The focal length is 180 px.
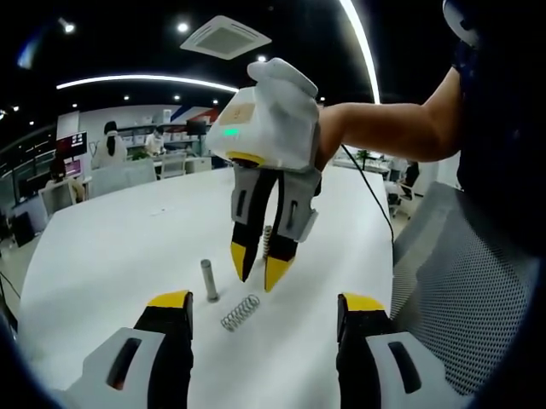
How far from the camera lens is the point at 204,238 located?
0.347m

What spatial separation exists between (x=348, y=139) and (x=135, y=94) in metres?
5.097

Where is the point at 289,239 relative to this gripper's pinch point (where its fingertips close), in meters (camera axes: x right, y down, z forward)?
(0.015, -0.033, 0.045)

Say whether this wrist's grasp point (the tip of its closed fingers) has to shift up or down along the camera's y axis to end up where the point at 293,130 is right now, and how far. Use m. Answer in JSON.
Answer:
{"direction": "up", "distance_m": 0.110}

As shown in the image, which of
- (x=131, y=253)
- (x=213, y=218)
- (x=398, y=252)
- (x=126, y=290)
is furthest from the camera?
(x=213, y=218)

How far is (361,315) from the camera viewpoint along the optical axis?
77 millimetres

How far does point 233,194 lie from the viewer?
7.26 inches

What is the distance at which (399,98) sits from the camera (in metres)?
2.838

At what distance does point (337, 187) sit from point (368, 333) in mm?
859

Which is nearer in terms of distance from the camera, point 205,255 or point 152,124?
point 205,255

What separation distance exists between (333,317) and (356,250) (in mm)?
169

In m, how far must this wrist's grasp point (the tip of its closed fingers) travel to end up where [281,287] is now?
0.119

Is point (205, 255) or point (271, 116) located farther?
point (205, 255)

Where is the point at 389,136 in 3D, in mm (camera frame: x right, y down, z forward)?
(155, -96, 180)

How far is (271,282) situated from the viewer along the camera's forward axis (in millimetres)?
172

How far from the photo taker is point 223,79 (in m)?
3.357

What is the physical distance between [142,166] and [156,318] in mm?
1269

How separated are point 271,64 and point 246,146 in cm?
5.5

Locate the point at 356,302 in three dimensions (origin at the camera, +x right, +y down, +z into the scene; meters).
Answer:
(0.053, 0.056, 0.091)

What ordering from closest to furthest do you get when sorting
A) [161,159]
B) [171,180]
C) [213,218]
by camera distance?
[213,218], [171,180], [161,159]

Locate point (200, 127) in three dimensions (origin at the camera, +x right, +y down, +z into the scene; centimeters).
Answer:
(-155.5, -188.5, 352.1)

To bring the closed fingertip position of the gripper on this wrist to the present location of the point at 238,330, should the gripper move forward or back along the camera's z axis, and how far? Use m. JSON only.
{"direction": "forward", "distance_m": 0.043}

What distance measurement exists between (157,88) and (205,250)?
5.051 m

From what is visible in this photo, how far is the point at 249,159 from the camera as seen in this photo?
112 mm

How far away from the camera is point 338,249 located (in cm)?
31.7

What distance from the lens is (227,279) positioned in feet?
0.772
